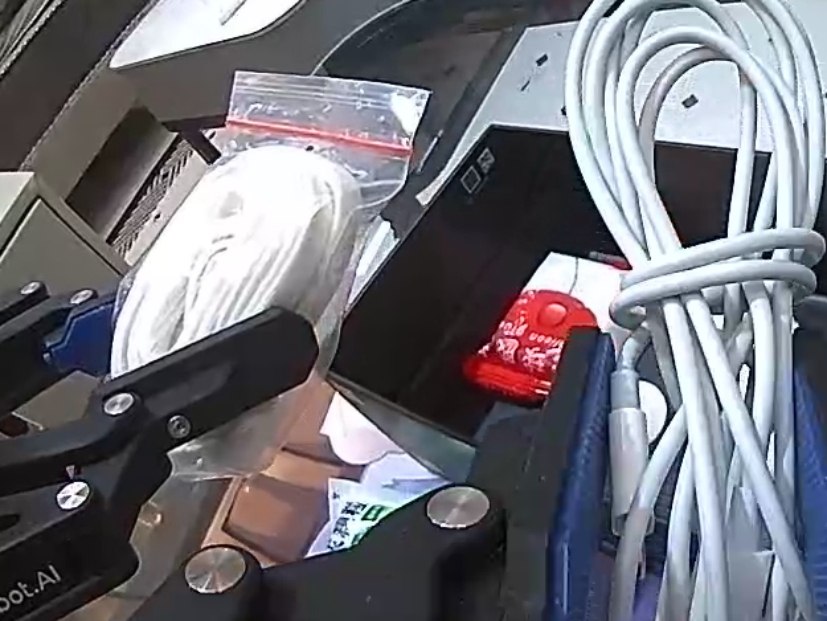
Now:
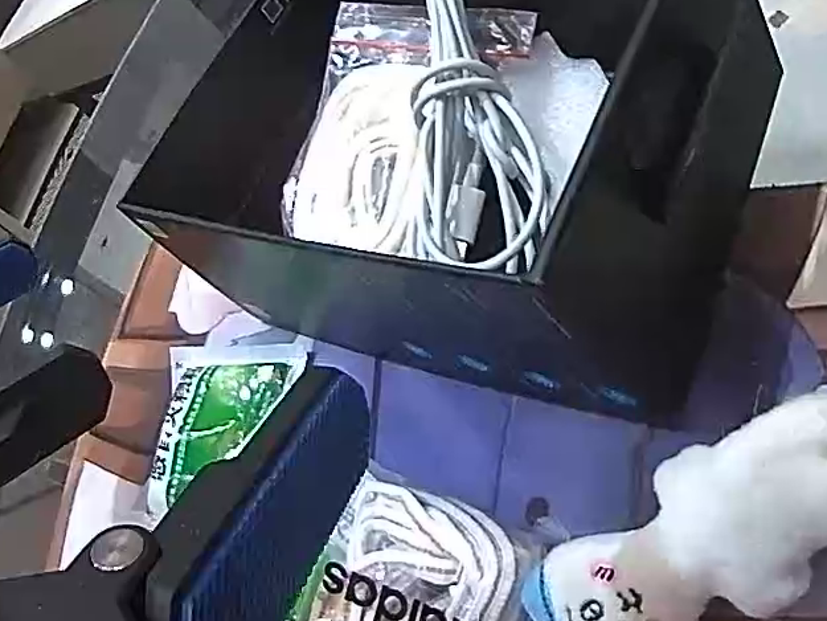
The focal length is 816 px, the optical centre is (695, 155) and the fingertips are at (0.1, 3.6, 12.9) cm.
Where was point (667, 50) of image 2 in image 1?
out of view
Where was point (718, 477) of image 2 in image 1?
out of view
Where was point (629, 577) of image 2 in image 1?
out of view
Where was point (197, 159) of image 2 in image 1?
[392, 325]
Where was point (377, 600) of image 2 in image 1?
out of view
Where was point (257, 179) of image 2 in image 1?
[443, 344]
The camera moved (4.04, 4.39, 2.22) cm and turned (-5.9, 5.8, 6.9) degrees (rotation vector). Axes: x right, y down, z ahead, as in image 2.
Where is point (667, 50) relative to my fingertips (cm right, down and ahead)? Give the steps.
Match in image 1: out of view, so can't triangulate
Estimated depth ~ 18.1 cm
Right of the camera = (x - centre x) * depth / focal length = (667 - 695) * 18.1 / 816 = -0.6 cm
Down from the camera = (y - centre y) * depth / focal length = (50 - 155) * 18.1 / 816 = -2.3 cm
Offset = (right, down, depth) - fingertips = (-0.6, -2.3, 18.1) - (0.1, 3.6, 12.9) = (-0.7, -5.9, 5.2) cm
Between the fingers? no
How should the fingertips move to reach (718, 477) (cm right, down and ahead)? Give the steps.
Match in image 1: out of view, so can't triangulate
Estimated depth ~ 14.7 cm
Right of the camera ~ 0.4 cm
Down from the camera ~ 6.1 cm
Offset = (right, down, depth) - fingertips = (0.4, 6.1, 14.7) - (0.1, 3.6, 12.9) = (0.3, 2.5, 1.8) cm
Between the fingers? no
